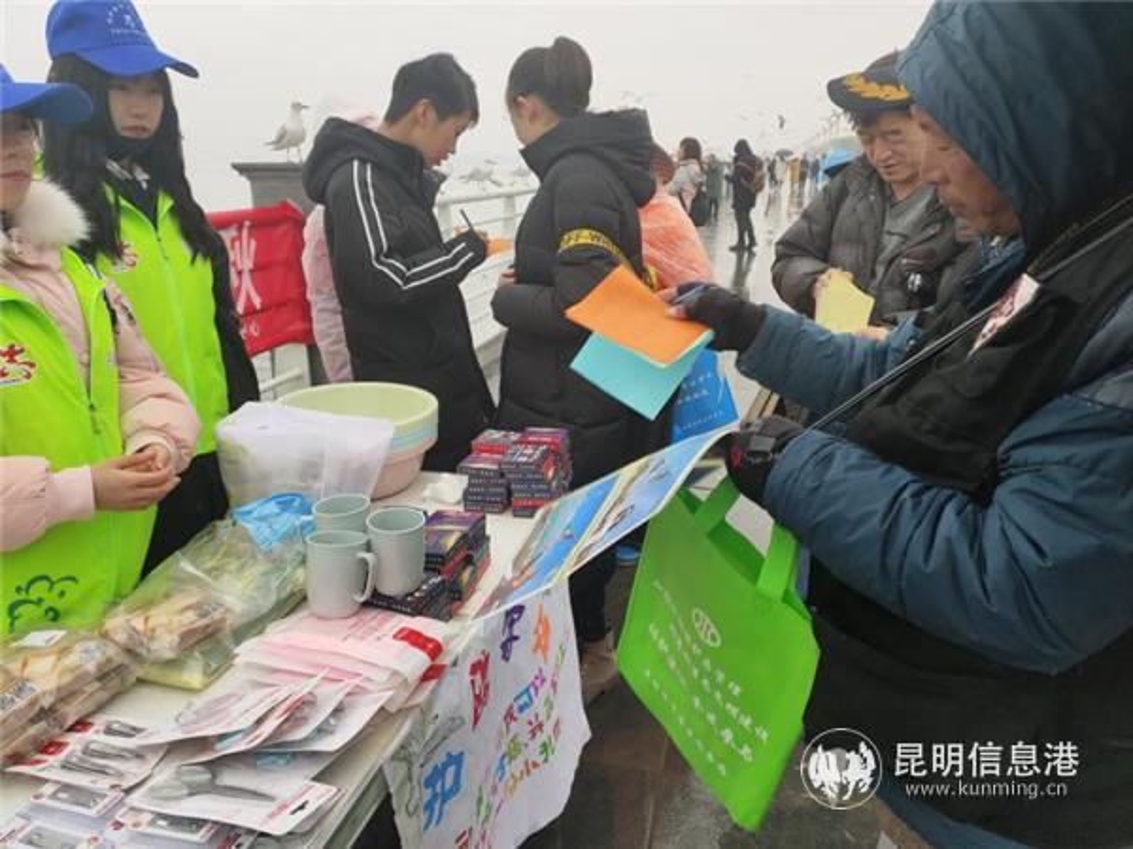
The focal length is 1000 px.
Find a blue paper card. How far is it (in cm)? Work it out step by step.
Location: (635, 372)
Opposite edges: (571, 365), (684, 378)
Size in the image = sqrt((684 - 571)**2 + (378 - 365)**2) = 114 px
Physical size ~ 15.9 cm
Depth = focal length * physical size / size in the image = 1000 * 15.9 / 114 = 139.5 cm
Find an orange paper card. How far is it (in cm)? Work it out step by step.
Location: (635, 319)
Opposite edges: (586, 297), (692, 346)
Size in the image = sqrt((692 - 586)**2 + (346 - 297)**2) = 117 px
Physical size ~ 16.7 cm
Depth = focal length * physical size / size in the image = 1000 * 16.7 / 117 = 142.7 cm
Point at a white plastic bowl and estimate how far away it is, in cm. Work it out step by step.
Location: (382, 406)
Opposite edges: (301, 389), (427, 449)
Size in the image = sqrt((427 - 301)**2 + (449 - 389)**2) = 140 px
Physical size ~ 26.1 cm
Depth = focal length * physical size / size in the image = 1000 * 26.1 / 140 = 186.4 cm
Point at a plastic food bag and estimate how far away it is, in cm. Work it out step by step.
Location: (216, 593)
Opposite edges: (140, 657), (310, 508)
Size in the image = sqrt((310 - 140)**2 + (657 - 508)**2) = 226 px
Physical size ~ 30.4 cm
Depth = focal length * physical size / size in the image = 1000 * 30.4 / 226 = 134.5 cm
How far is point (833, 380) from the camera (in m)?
1.454
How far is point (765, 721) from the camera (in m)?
1.130
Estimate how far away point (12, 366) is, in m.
1.326
